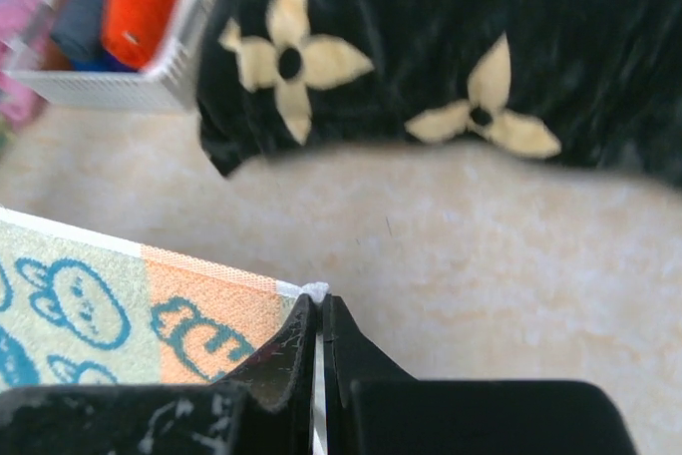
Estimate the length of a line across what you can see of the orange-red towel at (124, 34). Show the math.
Physical span ≈ 8.0 cm
Opposite edges: (102, 34), (164, 34)
Span in the image = 164 − 102 = 62 px
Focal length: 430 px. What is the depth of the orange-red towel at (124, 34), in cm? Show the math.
Depth = focal length × physical span ÷ span in the image = 430 × 8.0 ÷ 62 = 55.5 cm
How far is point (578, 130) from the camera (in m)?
0.39
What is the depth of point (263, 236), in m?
0.52
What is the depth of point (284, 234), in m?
0.51
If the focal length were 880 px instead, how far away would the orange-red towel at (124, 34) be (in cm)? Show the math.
Depth = focal length × physical span ÷ span in the image = 880 × 8.0 ÷ 62 = 113.5 cm
